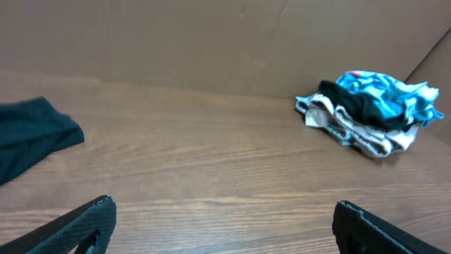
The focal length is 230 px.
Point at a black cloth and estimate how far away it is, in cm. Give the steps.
Position in the image: (362, 109)
Endpoints: (356, 121), (369, 95)
Size in the image = √((369 − 356)² + (121 − 95)²) = 29 px
Real size ≈ 7.3 cm
Distance = focal length × real size / size in the image = 230 × 7.3 / 29 = 57.9 cm
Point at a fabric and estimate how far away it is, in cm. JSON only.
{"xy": [403, 101], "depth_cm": 53.6}
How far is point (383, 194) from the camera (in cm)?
46.9
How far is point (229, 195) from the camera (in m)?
0.363
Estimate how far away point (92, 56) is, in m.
0.521
